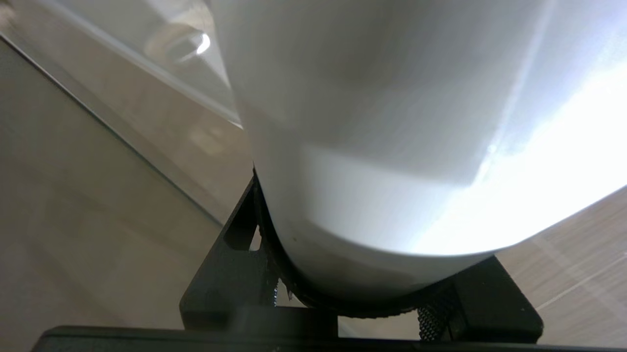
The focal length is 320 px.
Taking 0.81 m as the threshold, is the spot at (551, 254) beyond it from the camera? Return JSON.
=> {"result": false}
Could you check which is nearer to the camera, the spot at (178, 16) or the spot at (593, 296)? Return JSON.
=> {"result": "spot at (178, 16)"}
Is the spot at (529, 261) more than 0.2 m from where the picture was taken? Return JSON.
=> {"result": true}
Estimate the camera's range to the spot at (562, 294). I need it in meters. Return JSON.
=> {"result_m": 0.325}
